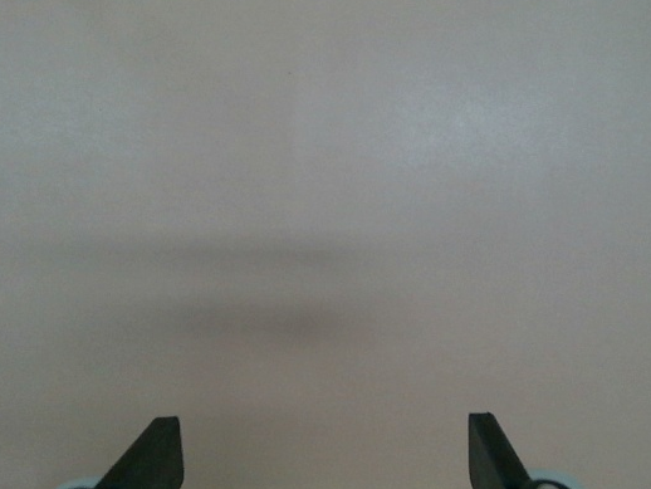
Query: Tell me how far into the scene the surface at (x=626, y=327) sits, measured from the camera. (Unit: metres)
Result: Roughly 0.589 metres.
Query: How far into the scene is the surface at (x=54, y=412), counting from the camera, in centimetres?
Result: Roughly 67.8 centimetres.
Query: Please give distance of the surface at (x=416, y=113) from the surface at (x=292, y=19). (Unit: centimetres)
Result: Roughly 18.7 centimetres.
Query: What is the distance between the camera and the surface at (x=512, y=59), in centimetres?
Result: Roughly 56.2 centimetres.
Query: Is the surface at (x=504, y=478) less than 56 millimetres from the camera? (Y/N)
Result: N.
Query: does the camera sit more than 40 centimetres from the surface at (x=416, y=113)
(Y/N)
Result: Y.
